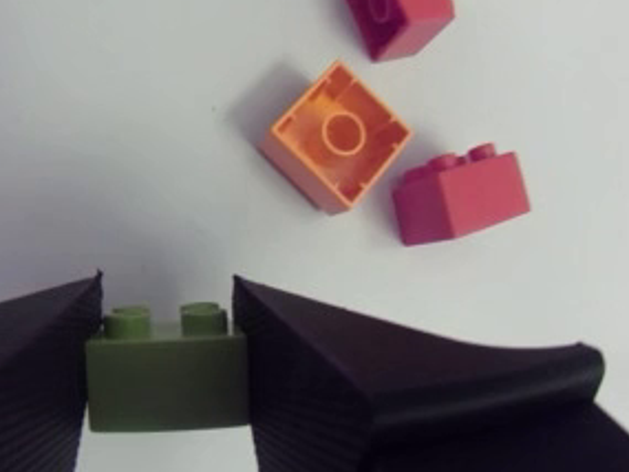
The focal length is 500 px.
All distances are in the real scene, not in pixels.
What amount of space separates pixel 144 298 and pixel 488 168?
0.358 ft

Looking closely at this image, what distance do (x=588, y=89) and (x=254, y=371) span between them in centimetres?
20.1

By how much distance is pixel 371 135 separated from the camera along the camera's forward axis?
0.500 feet

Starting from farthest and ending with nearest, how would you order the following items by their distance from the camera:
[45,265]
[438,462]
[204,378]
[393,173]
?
[393,173], [45,265], [204,378], [438,462]

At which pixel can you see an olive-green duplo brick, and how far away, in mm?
[166, 367], 89 mm

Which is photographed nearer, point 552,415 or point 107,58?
point 552,415

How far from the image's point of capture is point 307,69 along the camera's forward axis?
16.3 centimetres

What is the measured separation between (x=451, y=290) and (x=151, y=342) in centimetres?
11.4

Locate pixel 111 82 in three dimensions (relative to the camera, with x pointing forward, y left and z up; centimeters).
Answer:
(14.4, 6.3, 4.8)

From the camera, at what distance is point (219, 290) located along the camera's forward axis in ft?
0.489

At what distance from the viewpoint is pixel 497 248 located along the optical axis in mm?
179

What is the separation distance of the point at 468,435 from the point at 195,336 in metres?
0.060

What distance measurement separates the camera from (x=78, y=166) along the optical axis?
0.139 metres

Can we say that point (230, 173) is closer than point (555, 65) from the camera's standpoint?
Yes

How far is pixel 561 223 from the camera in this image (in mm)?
190

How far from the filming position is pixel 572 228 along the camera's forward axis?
192mm

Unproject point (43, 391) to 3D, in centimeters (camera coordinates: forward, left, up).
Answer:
(5.9, 3.5, -2.3)

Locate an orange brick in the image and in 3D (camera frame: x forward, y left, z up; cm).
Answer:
[338,133], at (14.7, -0.8, 3.0)

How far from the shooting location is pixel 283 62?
0.528ft
